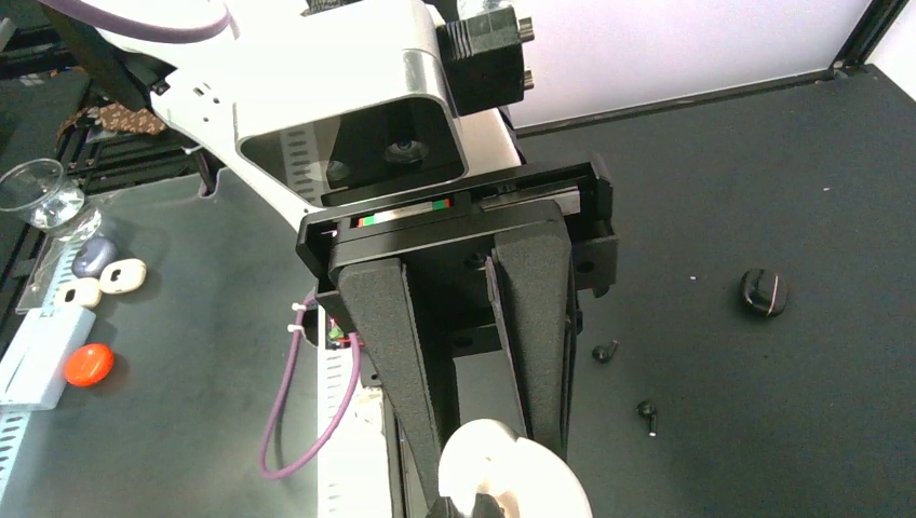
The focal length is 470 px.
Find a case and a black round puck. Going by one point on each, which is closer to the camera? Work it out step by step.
Case: pixel (519, 475), depth: about 11.0 cm
Black round puck: pixel (762, 291), depth: about 49.7 cm
Depths: 11.0 < 49.7
Closer: case
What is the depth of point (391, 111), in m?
0.085
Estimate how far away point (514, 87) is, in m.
0.104
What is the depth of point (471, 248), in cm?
13.6
